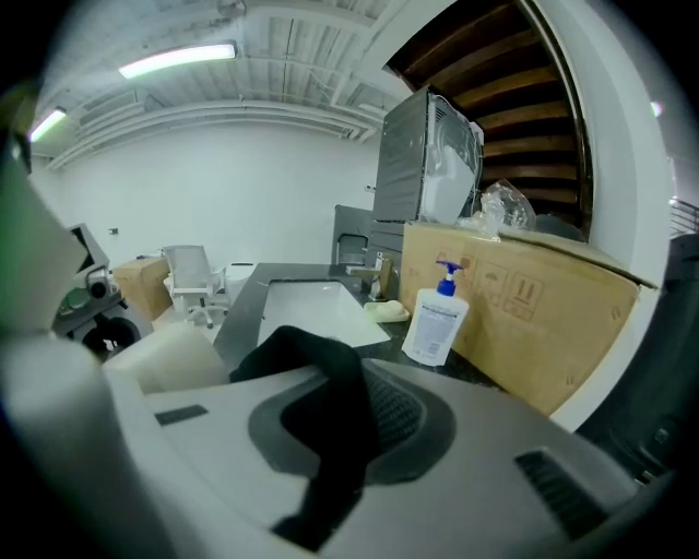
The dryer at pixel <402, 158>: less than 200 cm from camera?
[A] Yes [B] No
A
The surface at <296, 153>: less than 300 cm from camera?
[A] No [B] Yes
B
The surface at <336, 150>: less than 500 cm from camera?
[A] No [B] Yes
B
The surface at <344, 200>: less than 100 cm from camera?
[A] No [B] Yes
A
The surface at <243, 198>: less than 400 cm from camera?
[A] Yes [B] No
A
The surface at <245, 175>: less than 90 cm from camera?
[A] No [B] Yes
A
